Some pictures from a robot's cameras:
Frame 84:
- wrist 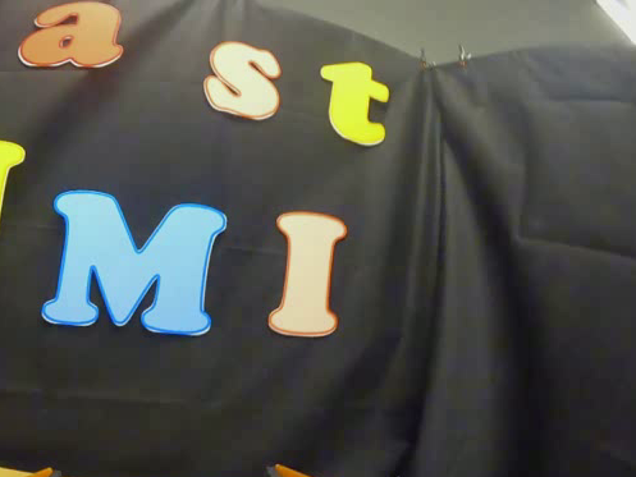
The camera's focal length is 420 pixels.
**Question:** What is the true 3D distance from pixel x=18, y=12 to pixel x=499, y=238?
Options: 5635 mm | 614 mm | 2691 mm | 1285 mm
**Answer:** 1285 mm

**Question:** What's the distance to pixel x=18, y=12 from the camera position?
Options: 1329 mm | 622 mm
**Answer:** 622 mm

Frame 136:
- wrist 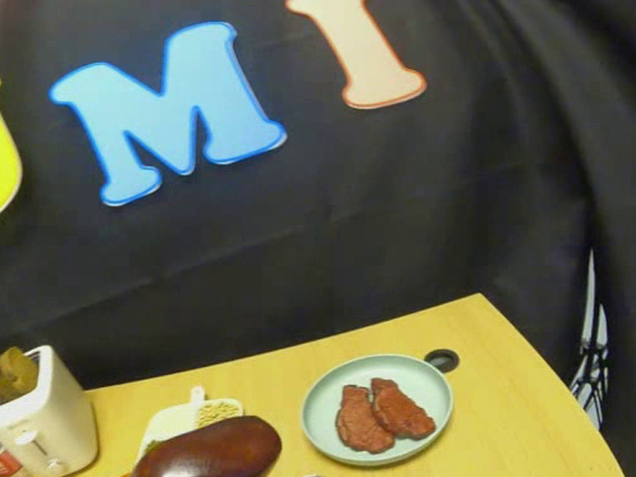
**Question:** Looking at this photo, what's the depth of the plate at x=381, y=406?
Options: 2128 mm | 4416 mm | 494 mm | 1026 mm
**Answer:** 494 mm

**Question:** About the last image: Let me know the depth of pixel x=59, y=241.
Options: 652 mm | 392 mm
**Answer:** 652 mm

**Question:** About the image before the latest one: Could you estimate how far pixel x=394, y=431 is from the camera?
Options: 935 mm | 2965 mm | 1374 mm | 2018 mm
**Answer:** 935 mm

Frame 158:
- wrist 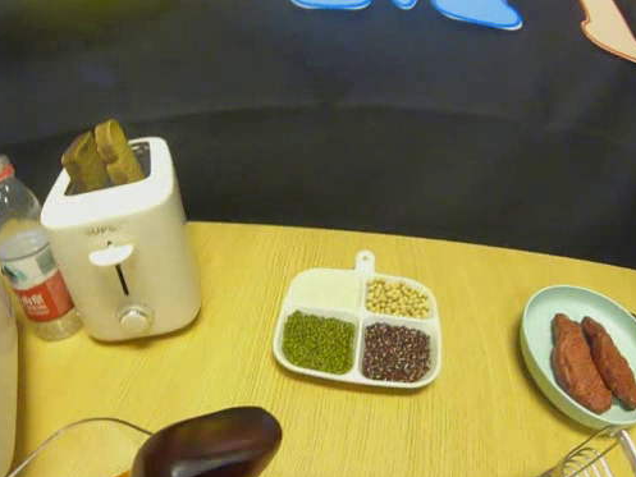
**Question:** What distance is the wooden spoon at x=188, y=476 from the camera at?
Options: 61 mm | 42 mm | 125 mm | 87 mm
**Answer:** 61 mm

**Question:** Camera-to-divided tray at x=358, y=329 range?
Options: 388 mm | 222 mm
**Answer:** 388 mm

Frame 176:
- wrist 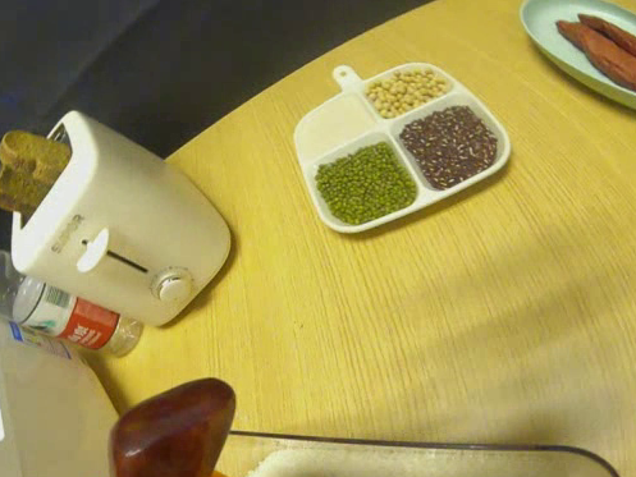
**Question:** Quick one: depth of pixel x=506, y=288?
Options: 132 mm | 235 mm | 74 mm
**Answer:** 235 mm

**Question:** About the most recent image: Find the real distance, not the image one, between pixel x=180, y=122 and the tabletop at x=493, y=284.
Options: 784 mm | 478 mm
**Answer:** 478 mm

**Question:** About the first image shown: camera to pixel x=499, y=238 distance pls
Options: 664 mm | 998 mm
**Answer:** 998 mm

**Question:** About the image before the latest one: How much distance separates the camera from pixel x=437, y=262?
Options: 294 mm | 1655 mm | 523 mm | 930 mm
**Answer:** 523 mm

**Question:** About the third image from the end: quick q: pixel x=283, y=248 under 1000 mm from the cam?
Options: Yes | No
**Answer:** Yes

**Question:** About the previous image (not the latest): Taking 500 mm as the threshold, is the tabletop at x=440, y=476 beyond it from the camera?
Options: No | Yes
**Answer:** No

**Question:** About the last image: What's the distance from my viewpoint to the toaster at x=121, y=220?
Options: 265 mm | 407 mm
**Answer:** 265 mm

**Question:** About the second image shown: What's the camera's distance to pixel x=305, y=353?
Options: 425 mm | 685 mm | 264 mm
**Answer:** 685 mm

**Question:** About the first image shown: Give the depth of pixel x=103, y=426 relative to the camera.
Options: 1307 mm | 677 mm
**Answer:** 677 mm

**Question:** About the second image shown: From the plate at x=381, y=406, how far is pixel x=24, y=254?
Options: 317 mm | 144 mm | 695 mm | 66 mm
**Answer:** 695 mm

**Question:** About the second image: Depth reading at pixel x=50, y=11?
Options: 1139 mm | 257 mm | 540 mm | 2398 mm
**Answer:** 540 mm

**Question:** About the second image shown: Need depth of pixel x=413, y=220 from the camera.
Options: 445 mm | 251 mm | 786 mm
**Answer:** 786 mm

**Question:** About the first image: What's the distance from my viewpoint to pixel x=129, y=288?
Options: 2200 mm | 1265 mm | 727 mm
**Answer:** 727 mm

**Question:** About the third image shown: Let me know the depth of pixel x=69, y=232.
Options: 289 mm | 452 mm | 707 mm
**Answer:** 289 mm

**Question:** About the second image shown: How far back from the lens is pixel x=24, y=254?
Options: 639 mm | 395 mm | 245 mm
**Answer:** 639 mm

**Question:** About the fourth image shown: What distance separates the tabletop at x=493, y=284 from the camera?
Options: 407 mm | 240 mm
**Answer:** 240 mm

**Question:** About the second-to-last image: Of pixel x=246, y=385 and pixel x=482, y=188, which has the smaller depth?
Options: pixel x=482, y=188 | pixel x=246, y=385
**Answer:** pixel x=246, y=385

